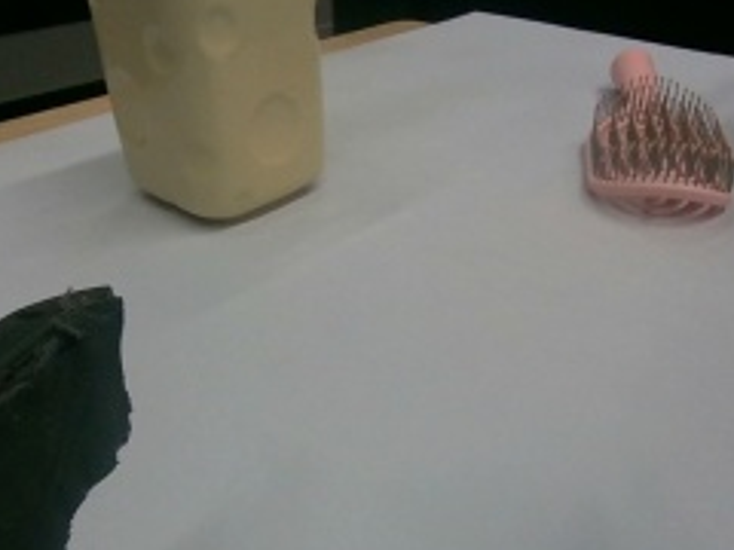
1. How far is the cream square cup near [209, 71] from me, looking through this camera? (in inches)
10.9 inches
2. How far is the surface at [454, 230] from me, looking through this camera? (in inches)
12.5 inches
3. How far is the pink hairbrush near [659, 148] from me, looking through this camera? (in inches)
13.4 inches
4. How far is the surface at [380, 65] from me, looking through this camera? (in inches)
21.9 inches
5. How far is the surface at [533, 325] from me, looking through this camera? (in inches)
10.0 inches
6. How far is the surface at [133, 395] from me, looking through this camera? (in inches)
8.8 inches
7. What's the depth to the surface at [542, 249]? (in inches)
11.9 inches
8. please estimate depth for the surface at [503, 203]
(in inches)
13.4 inches
